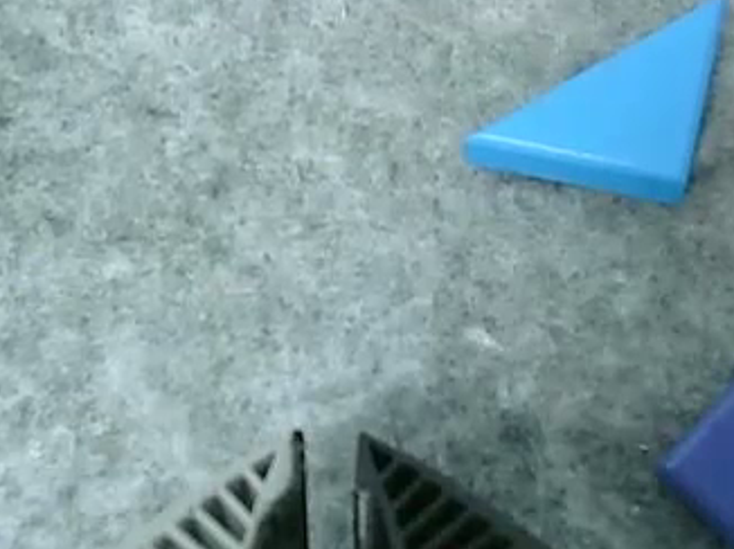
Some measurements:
At what distance from the camera does the spot at pixel (104,82) appear? Answer in a sentence.
That's 17.4 centimetres.
How far is the spot at pixel (464,514) to the light-blue triangle at (604,122)? Tell me briefly.
Roughly 7.3 centimetres in a straight line.
Please tell me whether the spot at pixel (464,514) or the spot at pixel (615,277) is farther from the camera. Answer in a sentence.
The spot at pixel (615,277) sits farther back.
distance camera the light-blue triangle at (604,122)
Tell me briefly.
Somewhere near 16.0 centimetres.
Tell me how far into the scene the spot at pixel (597,403) sits, measured from the camera. Tell me briefly.
Close to 15.9 centimetres.
If I'm looking through this camera, how far away is the spot at pixel (597,46)? Tell me briefly.
Maybe 17.1 centimetres.
What distance separates the spot at pixel (705,118) from the camera? Tell me briefly.
About 16.7 centimetres from the camera.
What's the depth to the spot at pixel (467,430)? Tell me briefly.
Roughly 15.9 centimetres.
